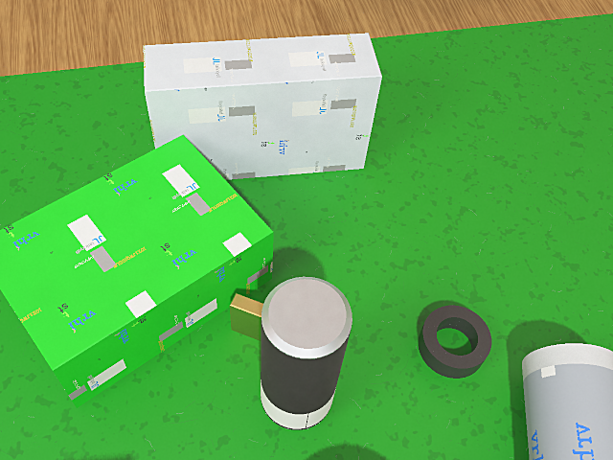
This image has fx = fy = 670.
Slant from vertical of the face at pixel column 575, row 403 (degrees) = 67
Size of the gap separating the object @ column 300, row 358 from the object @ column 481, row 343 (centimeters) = 7.6
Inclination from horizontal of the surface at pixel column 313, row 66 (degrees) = 0
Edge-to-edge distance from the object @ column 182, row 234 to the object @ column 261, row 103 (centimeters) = 0.4
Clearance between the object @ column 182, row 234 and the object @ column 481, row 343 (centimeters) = 12.7
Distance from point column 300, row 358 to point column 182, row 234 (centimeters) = 15.8
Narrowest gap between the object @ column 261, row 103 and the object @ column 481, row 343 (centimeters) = 16.1
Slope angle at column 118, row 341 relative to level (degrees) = 90
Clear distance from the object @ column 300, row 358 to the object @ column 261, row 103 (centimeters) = 18.2
